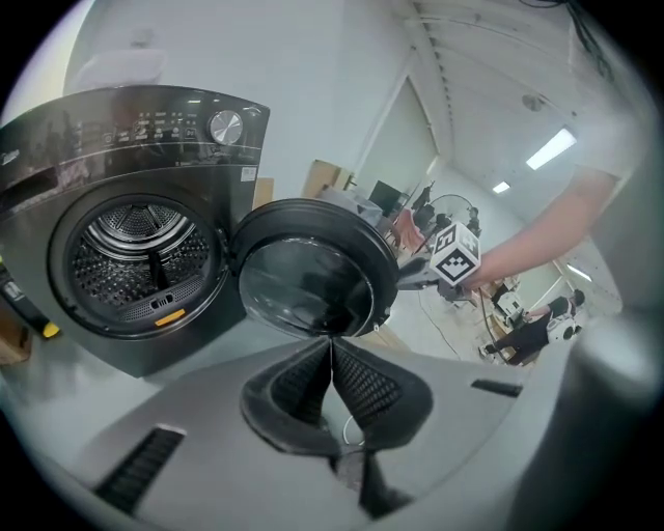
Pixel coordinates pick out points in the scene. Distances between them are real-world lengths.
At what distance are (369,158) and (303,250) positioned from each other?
218.8cm

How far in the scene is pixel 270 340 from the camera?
694mm

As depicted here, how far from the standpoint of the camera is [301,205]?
0.305 m

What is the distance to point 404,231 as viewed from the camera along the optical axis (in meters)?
2.805

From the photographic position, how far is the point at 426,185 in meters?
4.266

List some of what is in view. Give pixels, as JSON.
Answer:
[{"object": "door", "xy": [310, 280]}, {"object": "washing machine", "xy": [134, 136]}]

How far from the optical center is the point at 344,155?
1.456m

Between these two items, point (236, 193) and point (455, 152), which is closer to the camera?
point (236, 193)

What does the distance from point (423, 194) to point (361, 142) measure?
3110 millimetres

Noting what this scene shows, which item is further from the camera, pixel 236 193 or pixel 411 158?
pixel 411 158

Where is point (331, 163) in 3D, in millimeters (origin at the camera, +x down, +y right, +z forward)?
(-969, 4, 1417)

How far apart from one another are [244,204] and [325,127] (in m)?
1.227

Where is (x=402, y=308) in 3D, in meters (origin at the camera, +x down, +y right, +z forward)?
(0.601, 0.887, 1.823)

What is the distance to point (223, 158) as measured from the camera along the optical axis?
0.243m

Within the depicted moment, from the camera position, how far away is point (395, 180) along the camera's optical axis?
2.942 meters

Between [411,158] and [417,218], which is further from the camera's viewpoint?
[417,218]

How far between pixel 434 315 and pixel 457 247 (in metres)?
2.319

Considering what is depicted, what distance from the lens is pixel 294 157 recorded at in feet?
3.663
